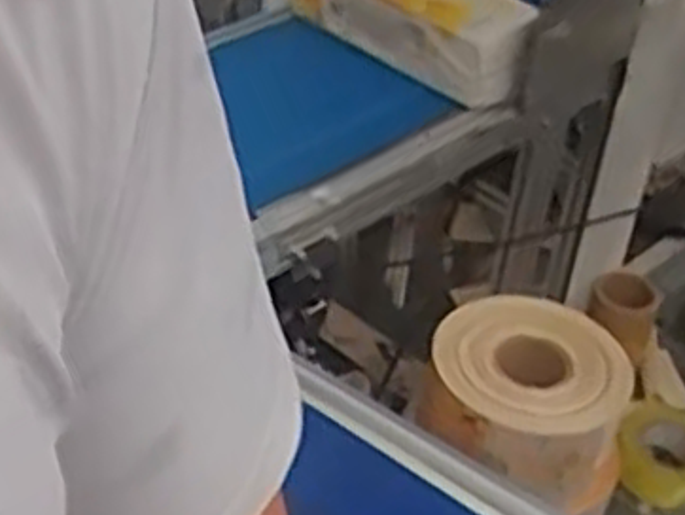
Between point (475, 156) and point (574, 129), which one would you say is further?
point (574, 129)

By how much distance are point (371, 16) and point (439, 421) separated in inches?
22.09

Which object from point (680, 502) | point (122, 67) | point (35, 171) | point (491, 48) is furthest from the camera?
point (680, 502)

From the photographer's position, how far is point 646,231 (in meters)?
2.081

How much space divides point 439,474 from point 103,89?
897 millimetres

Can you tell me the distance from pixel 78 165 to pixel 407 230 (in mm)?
1838

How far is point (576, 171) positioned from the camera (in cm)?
177.7

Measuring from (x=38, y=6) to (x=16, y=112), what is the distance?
0.025m

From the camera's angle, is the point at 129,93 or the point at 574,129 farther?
the point at 574,129

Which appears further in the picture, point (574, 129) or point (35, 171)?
point (574, 129)

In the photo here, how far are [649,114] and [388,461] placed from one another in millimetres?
797

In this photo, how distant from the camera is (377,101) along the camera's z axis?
1549 millimetres

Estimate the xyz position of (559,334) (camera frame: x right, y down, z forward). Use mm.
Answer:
(245, 87, 1368)

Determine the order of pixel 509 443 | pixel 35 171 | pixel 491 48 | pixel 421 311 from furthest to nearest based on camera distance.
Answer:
pixel 421 311
pixel 491 48
pixel 509 443
pixel 35 171

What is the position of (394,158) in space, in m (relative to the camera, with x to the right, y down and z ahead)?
(0.064, -0.122, 1.496)

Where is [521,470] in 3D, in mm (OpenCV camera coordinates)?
(190, 226, 1277)

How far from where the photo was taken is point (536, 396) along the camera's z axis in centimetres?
129.0

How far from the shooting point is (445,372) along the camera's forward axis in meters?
1.313

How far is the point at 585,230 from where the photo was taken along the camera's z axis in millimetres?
1828

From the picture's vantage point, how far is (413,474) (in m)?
1.138

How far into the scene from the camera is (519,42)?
146.2 cm

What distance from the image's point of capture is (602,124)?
5.751 feet

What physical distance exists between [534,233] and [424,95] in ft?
1.167
